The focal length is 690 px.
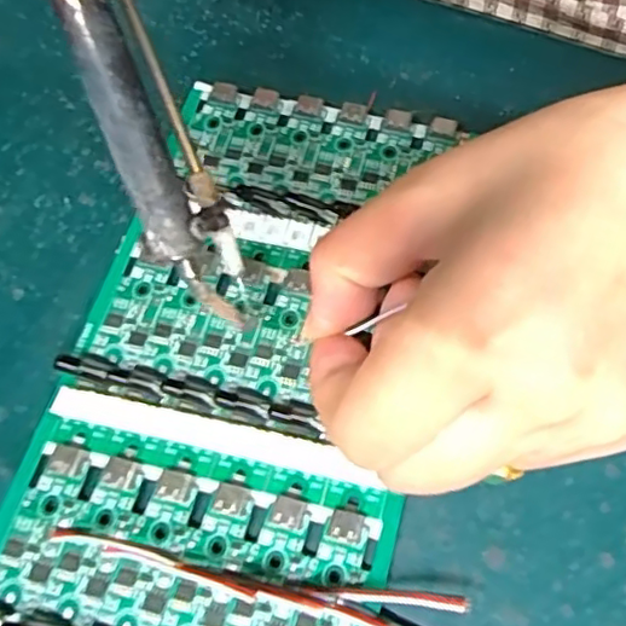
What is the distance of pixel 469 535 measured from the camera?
19.1 cm

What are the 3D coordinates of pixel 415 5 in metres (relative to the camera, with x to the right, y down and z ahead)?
(0.040, -0.120, 0.250)

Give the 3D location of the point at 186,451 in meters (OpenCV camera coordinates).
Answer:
(-0.033, 0.037, 0.210)

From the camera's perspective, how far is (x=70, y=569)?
0.675 feet

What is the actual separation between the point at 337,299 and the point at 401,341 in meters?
0.045

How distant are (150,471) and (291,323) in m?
0.055

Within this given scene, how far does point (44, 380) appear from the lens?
0.230 metres

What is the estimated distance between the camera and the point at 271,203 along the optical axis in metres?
0.230

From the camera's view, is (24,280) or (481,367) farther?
(24,280)

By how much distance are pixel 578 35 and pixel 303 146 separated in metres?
0.132

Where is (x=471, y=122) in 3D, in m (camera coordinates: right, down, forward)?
(0.056, -0.067, 0.229)

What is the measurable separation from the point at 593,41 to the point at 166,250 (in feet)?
0.656

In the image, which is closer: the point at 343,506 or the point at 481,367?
the point at 481,367

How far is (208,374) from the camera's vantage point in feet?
0.710

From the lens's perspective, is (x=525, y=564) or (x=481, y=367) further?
(x=525, y=564)

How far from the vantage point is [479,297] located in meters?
0.137

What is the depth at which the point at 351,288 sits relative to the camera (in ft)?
0.618

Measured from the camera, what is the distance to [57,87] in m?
0.268

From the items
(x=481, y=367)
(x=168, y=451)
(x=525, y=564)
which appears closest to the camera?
(x=481, y=367)

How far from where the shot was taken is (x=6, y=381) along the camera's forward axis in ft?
0.763

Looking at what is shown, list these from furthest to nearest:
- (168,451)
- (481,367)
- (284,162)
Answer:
(284,162)
(168,451)
(481,367)

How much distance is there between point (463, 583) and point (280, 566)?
0.048 metres
